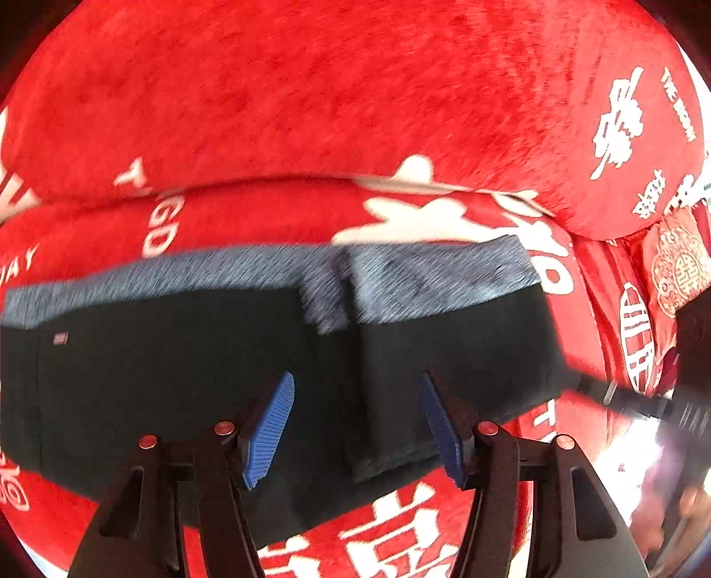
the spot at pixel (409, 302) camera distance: 0.184 m
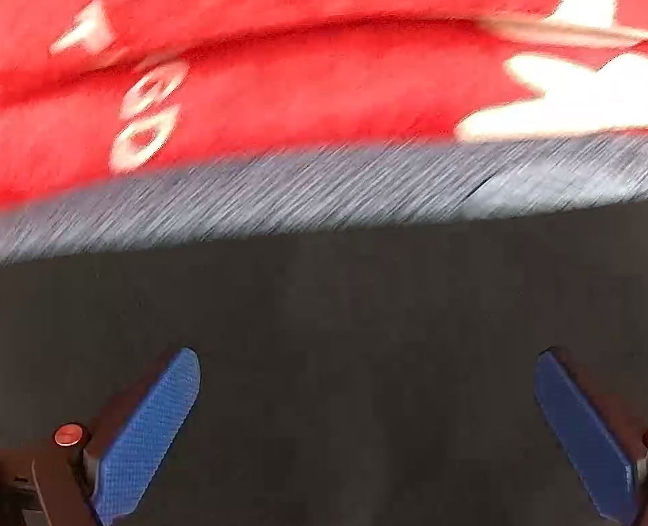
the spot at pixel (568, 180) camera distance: 0.174 m
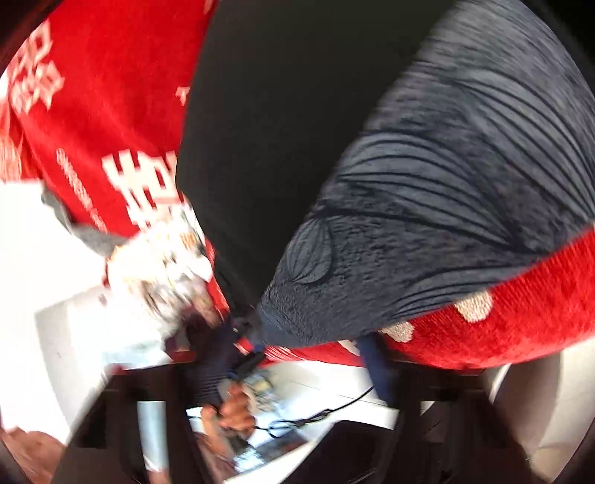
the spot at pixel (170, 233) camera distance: 0.606 m
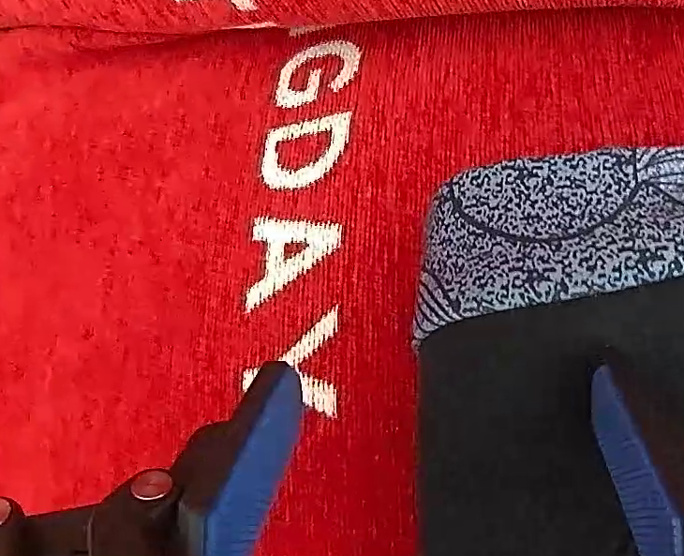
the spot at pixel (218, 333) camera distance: 0.196 m
